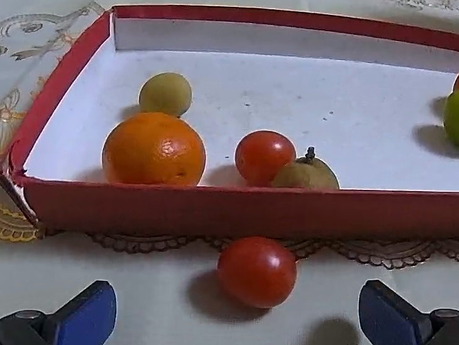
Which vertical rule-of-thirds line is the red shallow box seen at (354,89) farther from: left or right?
left
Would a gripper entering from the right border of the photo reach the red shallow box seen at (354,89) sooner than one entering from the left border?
yes
